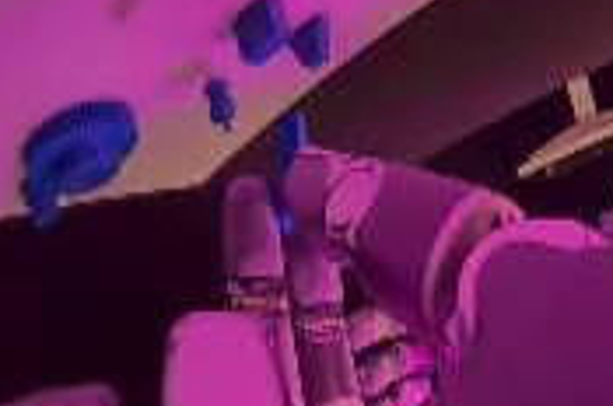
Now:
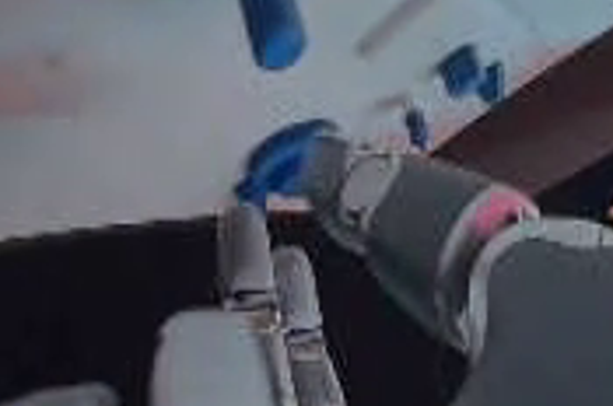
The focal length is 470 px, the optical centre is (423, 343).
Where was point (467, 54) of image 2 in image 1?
[265, 5]
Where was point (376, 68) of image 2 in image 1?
[143, 31]
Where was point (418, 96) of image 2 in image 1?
[213, 62]
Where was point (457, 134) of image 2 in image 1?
[293, 106]
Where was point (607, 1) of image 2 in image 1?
out of view
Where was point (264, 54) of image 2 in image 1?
out of view
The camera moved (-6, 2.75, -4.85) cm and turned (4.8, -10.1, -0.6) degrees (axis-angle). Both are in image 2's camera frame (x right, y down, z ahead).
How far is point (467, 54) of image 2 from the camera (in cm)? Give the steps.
Same point in image 1: (265, 5)
Lens distortion: too large to triangulate
Depth ≈ 24.3 cm
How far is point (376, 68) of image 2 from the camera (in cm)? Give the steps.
Same point in image 1: (143, 31)
Lens distortion: too large to triangulate
Depth ≈ 24.1 cm
